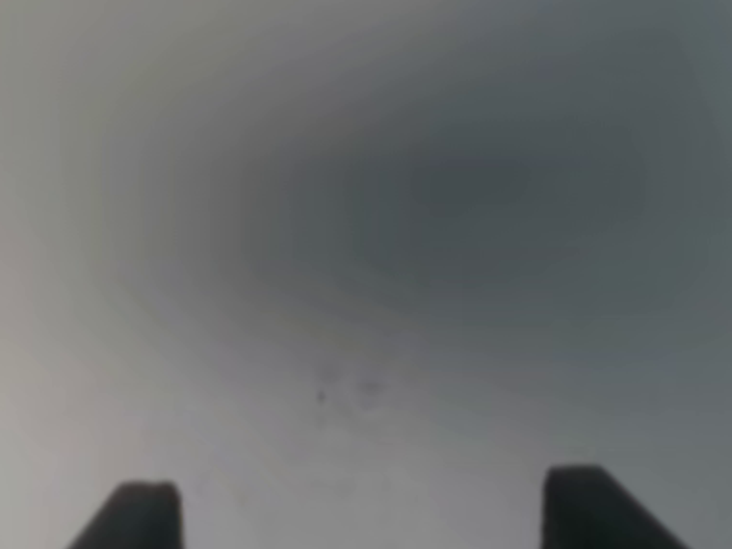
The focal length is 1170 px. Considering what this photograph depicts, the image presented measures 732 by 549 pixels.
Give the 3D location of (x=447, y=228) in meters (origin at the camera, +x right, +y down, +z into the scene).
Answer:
(0.016, -0.009, 0.231)

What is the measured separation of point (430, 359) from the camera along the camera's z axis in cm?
23.5

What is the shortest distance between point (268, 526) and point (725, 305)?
10.1cm

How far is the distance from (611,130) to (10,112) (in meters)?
0.116

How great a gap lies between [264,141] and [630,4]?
0.075m

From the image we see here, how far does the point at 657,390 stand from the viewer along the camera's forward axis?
0.239 meters

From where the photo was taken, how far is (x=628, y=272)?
236 mm

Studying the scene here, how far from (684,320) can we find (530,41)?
0.208ft

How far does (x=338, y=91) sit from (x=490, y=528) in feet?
0.304

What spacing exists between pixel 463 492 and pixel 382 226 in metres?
0.056

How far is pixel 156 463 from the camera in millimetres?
232

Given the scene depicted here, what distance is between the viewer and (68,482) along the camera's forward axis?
23.1 cm

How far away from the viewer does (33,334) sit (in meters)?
0.226

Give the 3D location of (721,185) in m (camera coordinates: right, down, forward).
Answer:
(0.070, -0.018, 0.235)

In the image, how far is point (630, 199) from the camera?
0.234 meters

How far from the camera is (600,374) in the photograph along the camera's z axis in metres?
0.238

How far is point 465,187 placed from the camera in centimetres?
23.1

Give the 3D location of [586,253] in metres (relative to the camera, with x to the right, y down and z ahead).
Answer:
(0.044, -0.004, 0.235)
